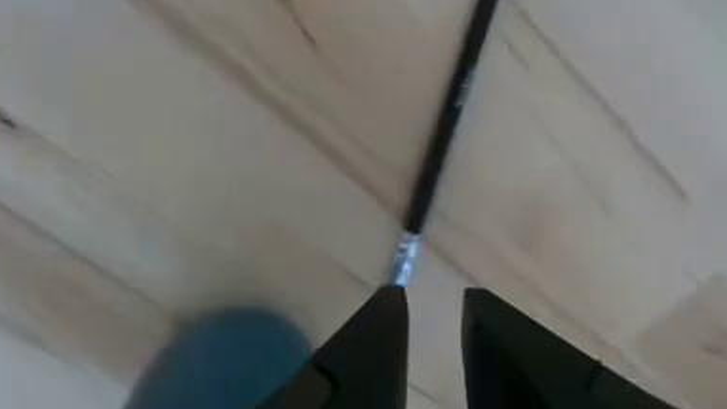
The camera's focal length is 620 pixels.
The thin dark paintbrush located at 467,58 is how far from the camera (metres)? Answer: 0.184 metres
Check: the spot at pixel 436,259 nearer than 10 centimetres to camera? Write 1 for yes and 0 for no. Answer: 0
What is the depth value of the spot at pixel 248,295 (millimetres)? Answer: 212 millimetres
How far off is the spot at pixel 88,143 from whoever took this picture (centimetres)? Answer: 18.8 centimetres
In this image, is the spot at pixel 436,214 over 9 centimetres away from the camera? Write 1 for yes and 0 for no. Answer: 1
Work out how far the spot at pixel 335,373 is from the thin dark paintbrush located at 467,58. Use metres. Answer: 0.133 metres
